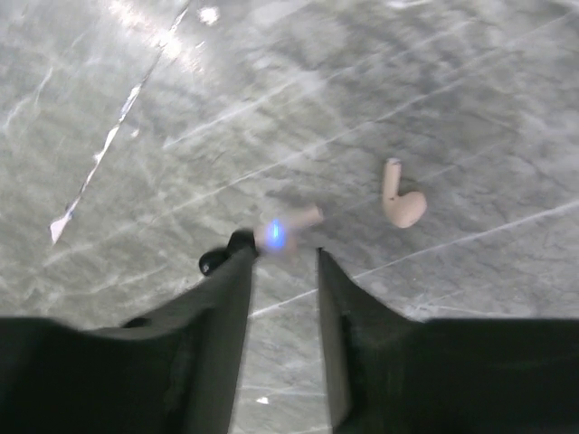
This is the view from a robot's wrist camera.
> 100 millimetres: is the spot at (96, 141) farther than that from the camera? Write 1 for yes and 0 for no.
1
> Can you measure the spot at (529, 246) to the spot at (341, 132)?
roughly 110 millimetres
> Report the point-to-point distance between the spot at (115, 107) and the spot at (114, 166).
About 30 millimetres.
